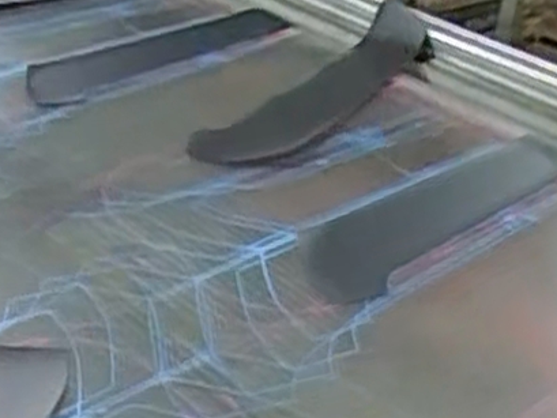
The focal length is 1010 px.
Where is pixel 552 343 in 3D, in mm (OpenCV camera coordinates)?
(219, 108, 803)

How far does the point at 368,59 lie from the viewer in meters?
1.234

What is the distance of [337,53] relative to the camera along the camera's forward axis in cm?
127.4

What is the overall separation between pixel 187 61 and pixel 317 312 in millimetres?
510

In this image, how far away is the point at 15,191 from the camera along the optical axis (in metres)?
1.005

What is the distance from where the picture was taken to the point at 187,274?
0.886m

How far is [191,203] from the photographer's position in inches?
38.24

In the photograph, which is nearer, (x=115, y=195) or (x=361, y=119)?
(x=115, y=195)

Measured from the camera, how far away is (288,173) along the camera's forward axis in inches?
41.48

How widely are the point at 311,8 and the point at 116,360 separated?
784mm

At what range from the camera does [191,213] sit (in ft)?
3.150

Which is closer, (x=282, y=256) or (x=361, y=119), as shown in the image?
(x=282, y=256)

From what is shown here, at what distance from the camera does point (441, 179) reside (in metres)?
1.046

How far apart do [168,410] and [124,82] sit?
58.6cm

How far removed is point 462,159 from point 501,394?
14.76 inches

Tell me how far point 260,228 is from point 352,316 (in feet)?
0.520

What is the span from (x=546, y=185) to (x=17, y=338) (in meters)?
0.544

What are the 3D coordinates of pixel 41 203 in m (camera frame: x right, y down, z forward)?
(-0.231, -0.005, 0.990)

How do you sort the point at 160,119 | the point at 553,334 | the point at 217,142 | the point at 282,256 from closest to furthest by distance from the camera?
the point at 553,334, the point at 282,256, the point at 217,142, the point at 160,119

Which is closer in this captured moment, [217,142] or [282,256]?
[282,256]

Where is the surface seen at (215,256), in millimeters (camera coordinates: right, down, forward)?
(-56, 43, 908)

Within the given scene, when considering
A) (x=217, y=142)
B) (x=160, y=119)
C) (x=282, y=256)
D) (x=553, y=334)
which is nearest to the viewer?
(x=553, y=334)

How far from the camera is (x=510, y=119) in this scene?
114.8 centimetres
